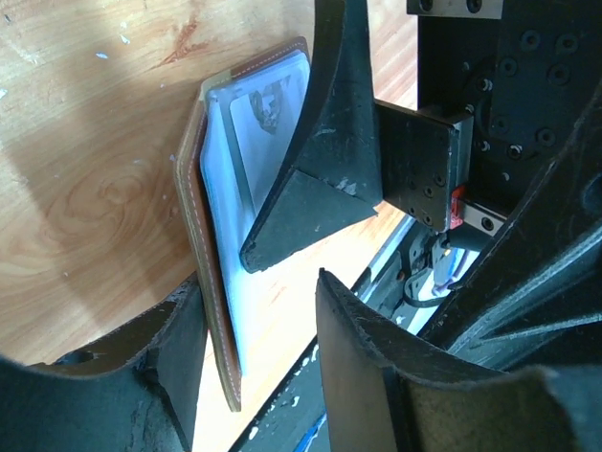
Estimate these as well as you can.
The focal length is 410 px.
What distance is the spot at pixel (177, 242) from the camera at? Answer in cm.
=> 17.6
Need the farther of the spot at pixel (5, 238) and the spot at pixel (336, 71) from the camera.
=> spot at pixel (336, 71)
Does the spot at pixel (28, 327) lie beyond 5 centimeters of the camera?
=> yes
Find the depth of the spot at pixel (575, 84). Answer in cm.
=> 11.8
